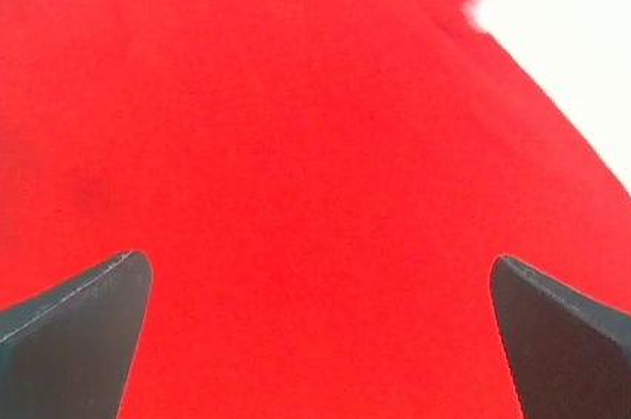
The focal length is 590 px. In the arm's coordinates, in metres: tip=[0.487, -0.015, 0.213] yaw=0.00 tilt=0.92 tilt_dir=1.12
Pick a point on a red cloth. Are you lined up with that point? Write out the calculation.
Red cloth: pixel (207, 61)
Going straight down, the gripper lands at: (138, 203)
Offset right in the picture ≈ 0.040 m
Offset up in the picture ≈ 0.081 m
Picture right, in the arm's axes = (cos(yaw), sin(yaw)) = (cos(0.00), sin(0.00)) = (1.000, 0.000)
Picture up, in the arm's axes = (-sin(yaw), cos(yaw)) = (0.000, 1.000)
Move = offset right · picture right + offset up · picture up = 0.040 · (1.000, 0.000) + 0.081 · (0.000, 1.000) = (0.040, 0.081) m
Goal = tip + move = (0.487, -0.015) + (0.040, 0.081) = (0.527, 0.066) m
Length of the move = √(0.040² + 0.081²) = 0.090 m
Lined up (within 0.02 m)? 0.090 ≥ 0.02, so no
